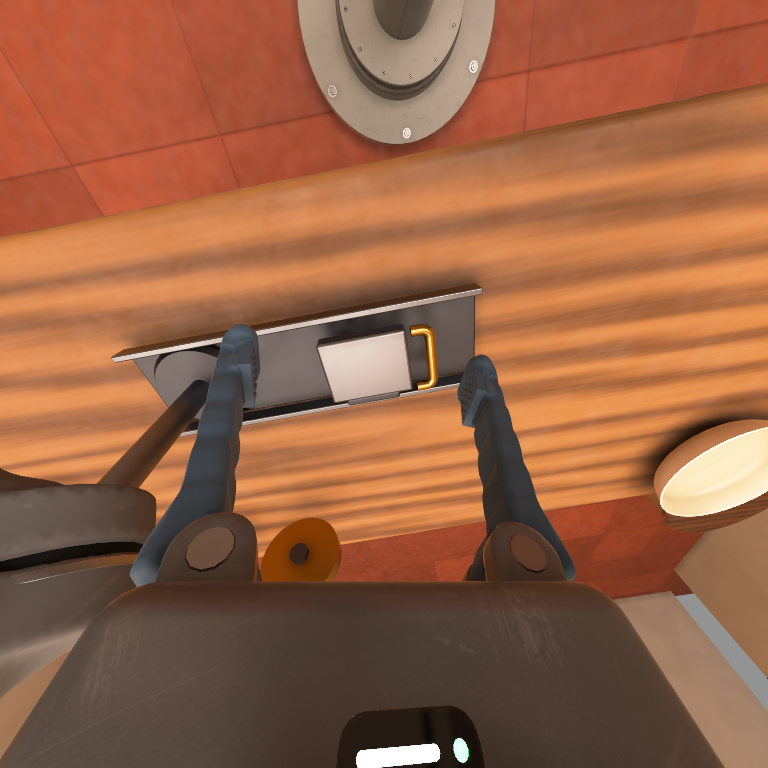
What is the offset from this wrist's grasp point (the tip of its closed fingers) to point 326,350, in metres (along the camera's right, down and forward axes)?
(-0.051, -0.023, 0.130)

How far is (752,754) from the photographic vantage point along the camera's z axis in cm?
235.1

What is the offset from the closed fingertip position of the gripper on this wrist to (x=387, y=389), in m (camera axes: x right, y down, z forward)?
(0.015, 0.020, 0.163)

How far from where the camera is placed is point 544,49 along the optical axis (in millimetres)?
856

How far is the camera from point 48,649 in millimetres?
112

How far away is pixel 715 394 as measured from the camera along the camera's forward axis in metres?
0.450

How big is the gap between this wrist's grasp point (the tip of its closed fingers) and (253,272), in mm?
213

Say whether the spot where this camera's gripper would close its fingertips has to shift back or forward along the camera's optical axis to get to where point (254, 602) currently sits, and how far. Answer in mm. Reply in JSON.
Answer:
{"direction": "back", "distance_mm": 129}

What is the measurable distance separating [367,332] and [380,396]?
81 millimetres

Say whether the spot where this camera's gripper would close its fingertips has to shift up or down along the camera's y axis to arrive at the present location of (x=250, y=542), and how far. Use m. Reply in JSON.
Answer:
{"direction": "down", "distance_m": 0.049}

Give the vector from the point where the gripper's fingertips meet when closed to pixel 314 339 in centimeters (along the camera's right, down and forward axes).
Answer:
(-7.4, -4.1, 16.6)

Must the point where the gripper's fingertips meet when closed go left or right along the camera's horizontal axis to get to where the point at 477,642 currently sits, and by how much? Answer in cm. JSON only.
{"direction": "right", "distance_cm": 2.7}

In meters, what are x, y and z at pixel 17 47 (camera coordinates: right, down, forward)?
(-1.019, -0.936, 0.780)

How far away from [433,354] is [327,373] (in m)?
0.122

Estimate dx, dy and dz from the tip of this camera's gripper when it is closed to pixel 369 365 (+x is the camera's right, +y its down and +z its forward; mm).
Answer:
(-5, -8, 144)

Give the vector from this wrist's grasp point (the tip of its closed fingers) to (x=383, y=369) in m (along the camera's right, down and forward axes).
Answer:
(0.011, -0.003, 0.148)

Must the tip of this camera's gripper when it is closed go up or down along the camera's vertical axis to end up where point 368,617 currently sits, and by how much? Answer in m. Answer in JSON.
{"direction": "down", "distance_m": 0.053}

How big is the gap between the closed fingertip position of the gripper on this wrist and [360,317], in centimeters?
17.0

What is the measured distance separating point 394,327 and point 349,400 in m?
0.105

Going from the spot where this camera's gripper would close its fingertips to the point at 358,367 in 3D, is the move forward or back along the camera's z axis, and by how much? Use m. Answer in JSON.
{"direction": "forward", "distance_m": 0.144}
